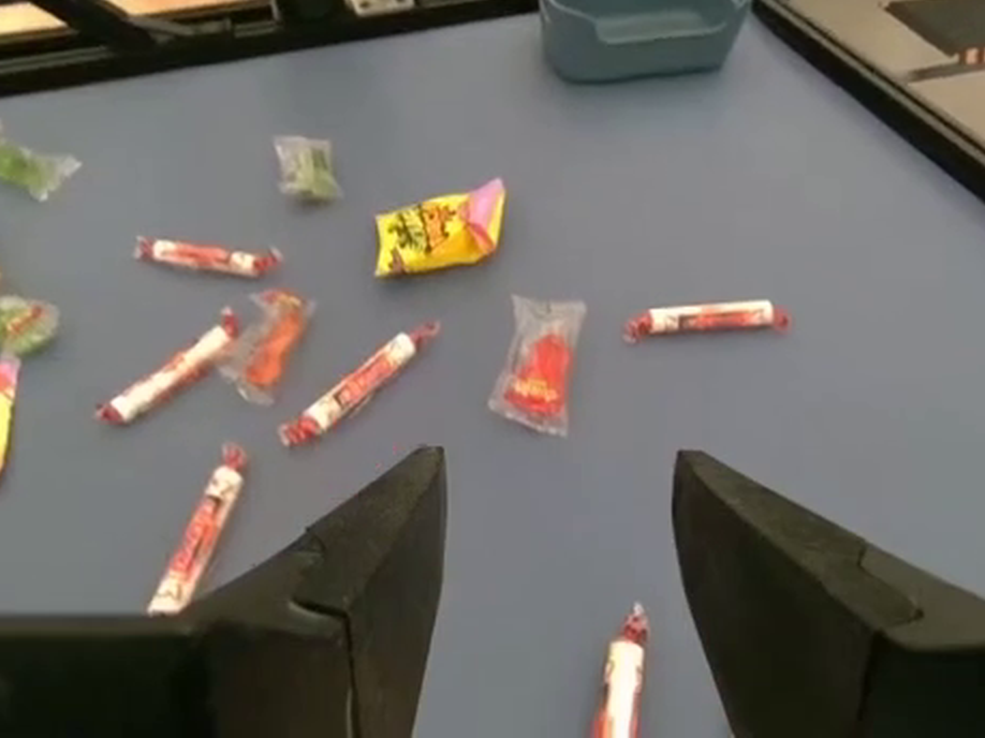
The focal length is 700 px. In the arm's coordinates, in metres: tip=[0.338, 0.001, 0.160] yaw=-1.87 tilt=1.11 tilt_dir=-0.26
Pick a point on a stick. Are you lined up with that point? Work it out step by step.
Stick: at (619, 674)
Spot straight below the gripper: below the image
Offset right in the image ≈ 0.017 m
Offset up in the image ≈ 0.021 m
Image right, in the arm's axes = (cos(yaw), sin(yaw)) = (cos(-1.87), sin(-1.87)) = (-0.295, -0.956)
Image up, in the arm's axes = (-sin(yaw), cos(yaw)) = (0.956, -0.295)
Move = offset right × image right + offset up × image up = 0.017 × (-0.295, -0.956) + 0.021 × (0.956, -0.295) = (0.015, -0.022) m
Target = tip + move = (0.338, 0.001) + (0.015, -0.022) = (0.353, -0.021) m
Length of the move = √(0.015² + (-0.022)²) = 0.027 m
Lined up (within 0.02 m)? 0.027 ≥ 0.02, so no
